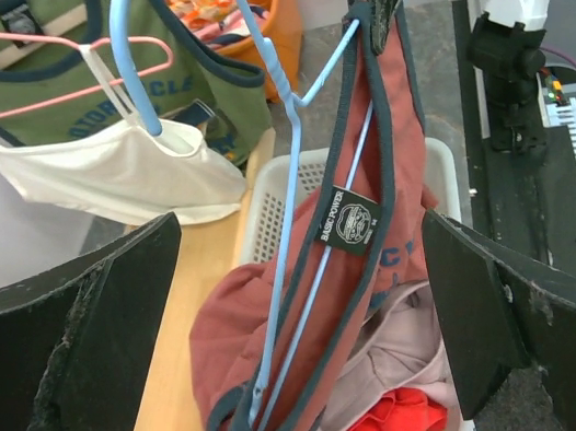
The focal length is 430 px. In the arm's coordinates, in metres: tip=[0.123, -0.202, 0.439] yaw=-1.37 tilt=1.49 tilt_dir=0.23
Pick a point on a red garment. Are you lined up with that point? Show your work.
Red garment: pixel (403, 409)
Where the gripper would land if lowered straight down: (436, 375)
Error right in the picture ≈ -0.029 m
Error up in the picture ≈ -0.031 m
Picture right, in the arm's axes = (cos(yaw), sin(yaw)) = (cos(-1.37), sin(-1.37)) = (0.199, -0.980)
Picture up, in the arm's axes = (-sin(yaw), cos(yaw)) = (0.980, 0.199)
Move = error right · picture right + error up · picture up = -0.029 · (0.199, -0.980) + (-0.031) · (0.980, 0.199) = (-0.036, 0.022) m
New position = tip + move = (0.123, -0.202) + (-0.036, 0.022) = (0.087, -0.180) m
Distance to move = √((-0.036)² + 0.022²) = 0.042 m
Lined up (within 0.02 m)? 0.042 ≥ 0.02, so no
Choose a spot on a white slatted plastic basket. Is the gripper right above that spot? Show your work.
White slatted plastic basket: pixel (265, 220)
Where the gripper would land if lowered straight down: (436, 375)
Error right in the picture ≈ -0.193 m
Error up in the picture ≈ 0.209 m
Picture right, in the arm's axes = (cos(yaw), sin(yaw)) = (cos(-1.37), sin(-1.37)) = (0.199, -0.980)
Picture up, in the arm's axes = (-sin(yaw), cos(yaw)) = (0.980, 0.199)
Move = error right · picture right + error up · picture up = -0.193 · (0.199, -0.980) + 0.209 · (0.980, 0.199) = (0.166, 0.231) m
New position = tip + move = (0.123, -0.202) + (0.166, 0.231) = (0.289, 0.029) m
Distance to move = √(0.166² + 0.231²) = 0.284 m
Lined up (within 0.02 m)? 0.284 ≥ 0.02, so no
